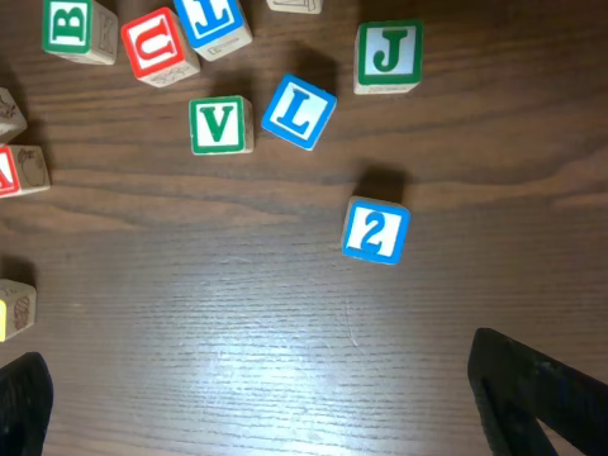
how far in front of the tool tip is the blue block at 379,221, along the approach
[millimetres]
124 mm
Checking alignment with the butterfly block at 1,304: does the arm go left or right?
left
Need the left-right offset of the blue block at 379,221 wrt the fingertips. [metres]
0.068 m to the right
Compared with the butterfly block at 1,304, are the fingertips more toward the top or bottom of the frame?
bottom
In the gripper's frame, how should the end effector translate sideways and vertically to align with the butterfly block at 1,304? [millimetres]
161 mm to the left and 86 mm down
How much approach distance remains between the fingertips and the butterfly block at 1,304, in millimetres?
148 mm
